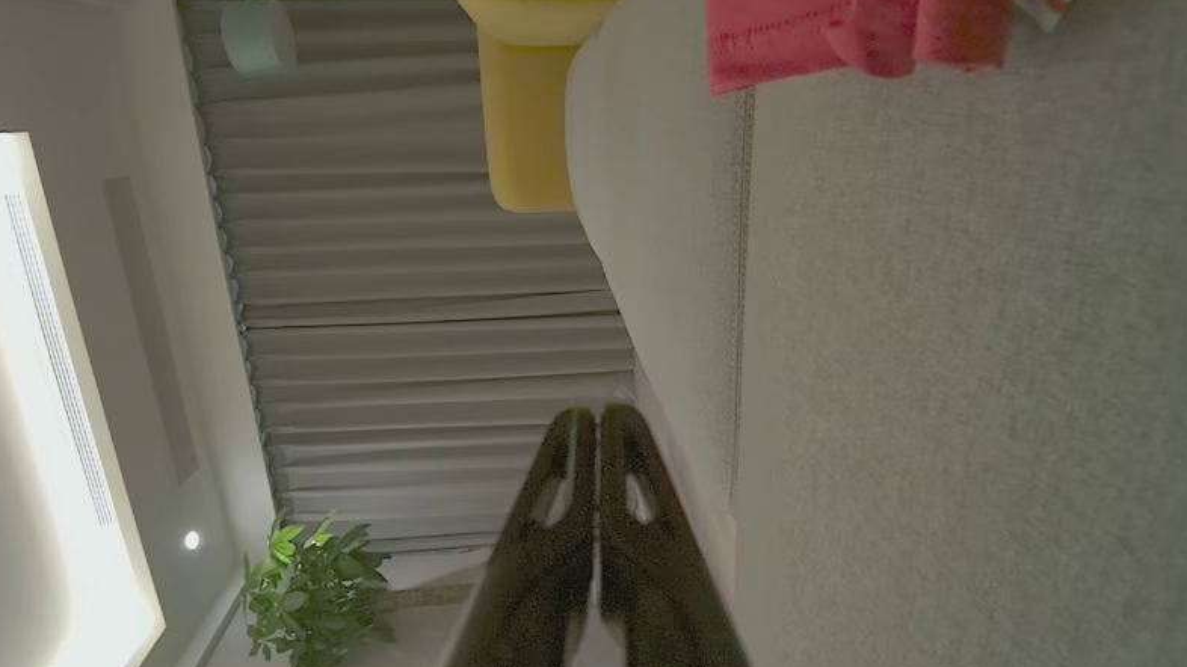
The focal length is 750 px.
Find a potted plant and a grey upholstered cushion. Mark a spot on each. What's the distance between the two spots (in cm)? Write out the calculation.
Potted plant: pixel (310, 589), depth ≈ 331.5 cm
Grey upholstered cushion: pixel (1150, 468), depth ≈ 13.3 cm
Offset in the image plane ≈ 165.3 cm
Depth offset = 331.5 − 13.3 = 318.2 cm
Distance = √(offset in the image plane² + depth offset²) = √(165.3² + 318.2²) = 358.6 cm
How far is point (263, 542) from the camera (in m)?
4.16
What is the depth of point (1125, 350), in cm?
13.7
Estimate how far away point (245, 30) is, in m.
2.84
